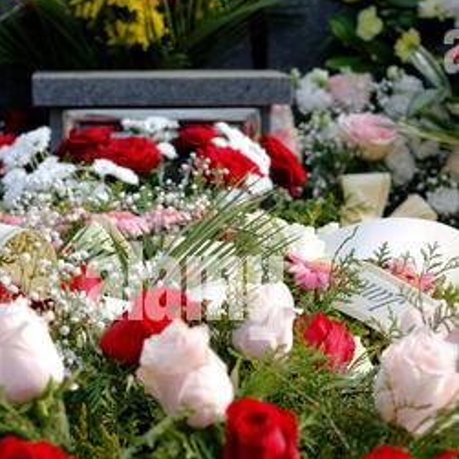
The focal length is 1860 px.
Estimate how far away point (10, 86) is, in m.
2.73
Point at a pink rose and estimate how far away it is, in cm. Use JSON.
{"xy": [185, 373], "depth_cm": 111.2}
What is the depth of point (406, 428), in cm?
115.8
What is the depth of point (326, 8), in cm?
276.9
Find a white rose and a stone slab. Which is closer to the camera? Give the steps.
White rose: at (15, 352), depth ~ 110.2 cm
Stone slab: at (161, 88), depth ~ 236.0 cm
Compare the depths: 110.2 < 236.0
Answer: white rose
